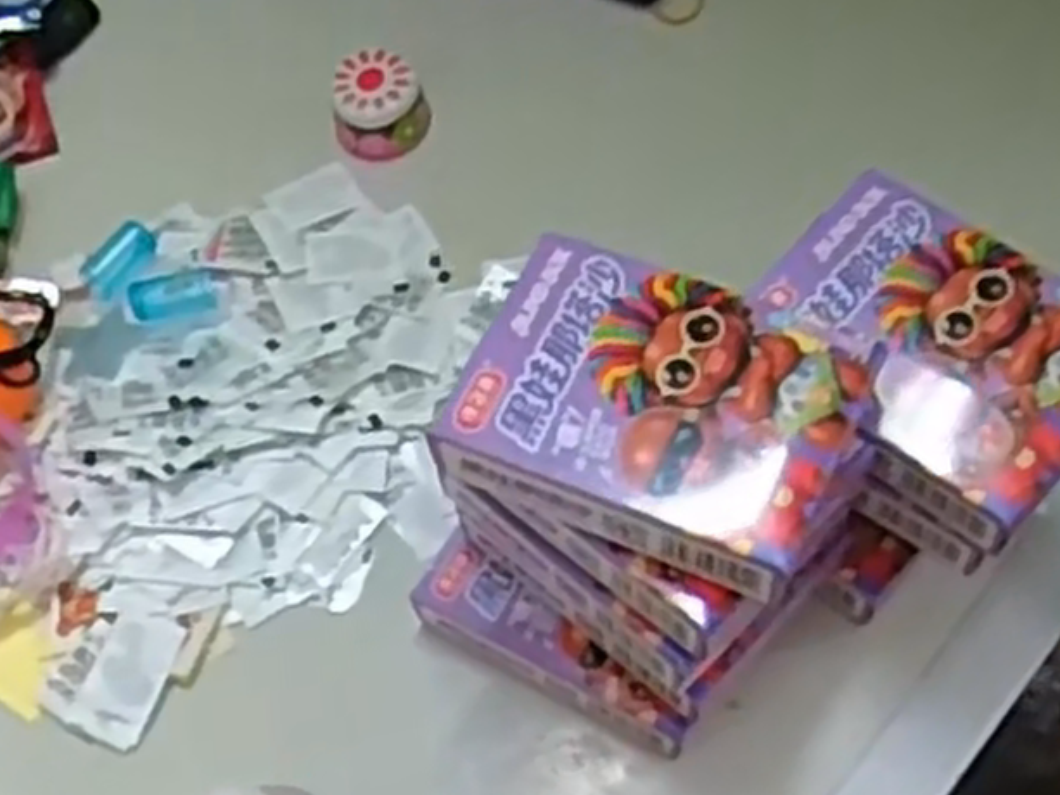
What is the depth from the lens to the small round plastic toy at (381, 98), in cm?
49.9
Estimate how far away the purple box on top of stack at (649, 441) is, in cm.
33.0
